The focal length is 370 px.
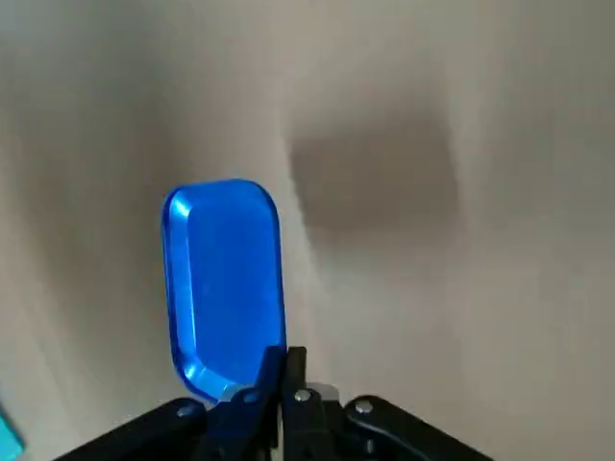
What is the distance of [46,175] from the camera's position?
0.382 metres

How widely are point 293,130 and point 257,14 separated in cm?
7.2

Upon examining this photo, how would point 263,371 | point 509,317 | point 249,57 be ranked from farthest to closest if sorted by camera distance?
1. point 249,57
2. point 509,317
3. point 263,371

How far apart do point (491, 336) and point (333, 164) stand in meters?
0.138

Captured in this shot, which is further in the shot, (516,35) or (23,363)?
(23,363)

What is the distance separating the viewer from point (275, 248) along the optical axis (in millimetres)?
164

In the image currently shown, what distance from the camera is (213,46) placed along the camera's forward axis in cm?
24.6

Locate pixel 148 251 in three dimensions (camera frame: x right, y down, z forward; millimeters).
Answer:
(-146, 17, 339)

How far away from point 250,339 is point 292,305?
0.106m

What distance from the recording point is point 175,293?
181mm

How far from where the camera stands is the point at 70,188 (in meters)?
0.369

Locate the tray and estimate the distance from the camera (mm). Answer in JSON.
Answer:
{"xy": [226, 279], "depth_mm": 173}

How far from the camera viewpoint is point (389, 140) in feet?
0.692

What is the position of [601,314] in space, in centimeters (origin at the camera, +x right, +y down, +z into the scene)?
(14.8, 4.2, 18.7)

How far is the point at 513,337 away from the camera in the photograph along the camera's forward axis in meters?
0.211

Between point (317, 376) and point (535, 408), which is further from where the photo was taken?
point (317, 376)

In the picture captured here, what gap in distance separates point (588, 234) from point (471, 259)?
55 millimetres

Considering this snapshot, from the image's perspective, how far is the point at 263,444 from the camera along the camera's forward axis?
107 millimetres
